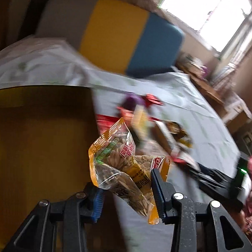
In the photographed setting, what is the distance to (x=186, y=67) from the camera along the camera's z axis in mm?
1103

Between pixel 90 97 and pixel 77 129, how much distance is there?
2.56 inches

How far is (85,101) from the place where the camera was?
0.250 m

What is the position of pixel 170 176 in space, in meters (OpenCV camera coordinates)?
(0.096, 0.107, 0.246)

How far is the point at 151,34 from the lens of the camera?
748 mm

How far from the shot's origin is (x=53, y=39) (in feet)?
1.753

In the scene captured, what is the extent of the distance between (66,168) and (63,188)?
3.3cm

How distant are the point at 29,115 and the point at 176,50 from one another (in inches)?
42.93

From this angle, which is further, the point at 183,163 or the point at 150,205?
the point at 183,163

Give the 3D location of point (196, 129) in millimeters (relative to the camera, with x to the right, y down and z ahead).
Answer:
(268, 7, 434)

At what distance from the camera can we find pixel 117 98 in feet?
1.111

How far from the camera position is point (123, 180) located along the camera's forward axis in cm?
9.3

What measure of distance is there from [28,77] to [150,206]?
40.4 centimetres

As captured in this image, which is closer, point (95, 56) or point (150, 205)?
point (150, 205)

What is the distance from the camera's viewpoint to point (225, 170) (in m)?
0.359

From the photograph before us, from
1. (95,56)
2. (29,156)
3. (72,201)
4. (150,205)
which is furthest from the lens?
(95,56)

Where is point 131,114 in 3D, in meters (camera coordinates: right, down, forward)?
(0.013, -0.028, 0.298)

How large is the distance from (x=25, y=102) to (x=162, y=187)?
286mm

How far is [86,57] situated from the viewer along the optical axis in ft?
2.558

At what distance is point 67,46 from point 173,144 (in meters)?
0.719

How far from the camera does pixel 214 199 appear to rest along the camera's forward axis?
0.171 meters

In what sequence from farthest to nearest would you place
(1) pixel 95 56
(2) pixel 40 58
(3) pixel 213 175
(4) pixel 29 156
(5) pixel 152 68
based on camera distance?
(5) pixel 152 68
(1) pixel 95 56
(2) pixel 40 58
(3) pixel 213 175
(4) pixel 29 156

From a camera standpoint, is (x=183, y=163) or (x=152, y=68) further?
(x=152, y=68)
